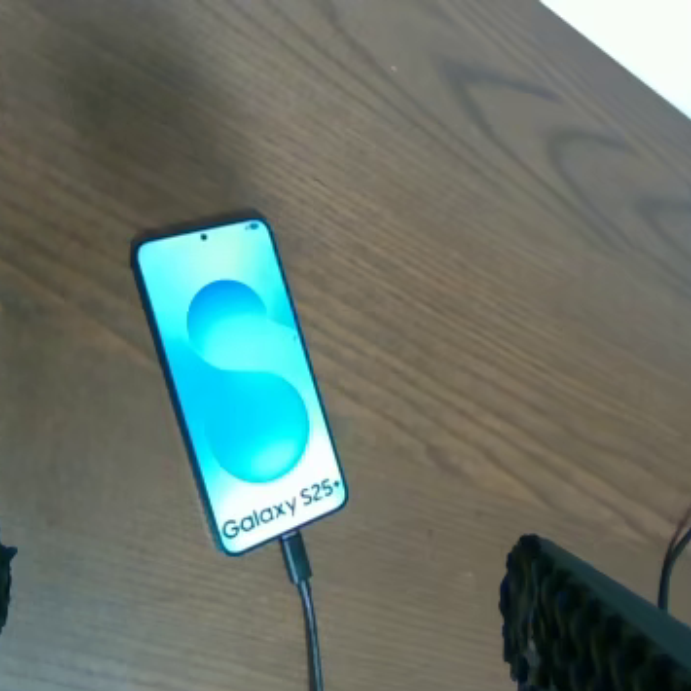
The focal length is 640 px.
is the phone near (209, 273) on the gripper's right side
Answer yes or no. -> no
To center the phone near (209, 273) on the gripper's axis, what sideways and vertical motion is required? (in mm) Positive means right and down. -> [-23, 30]
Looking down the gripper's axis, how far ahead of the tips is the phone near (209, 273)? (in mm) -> 224
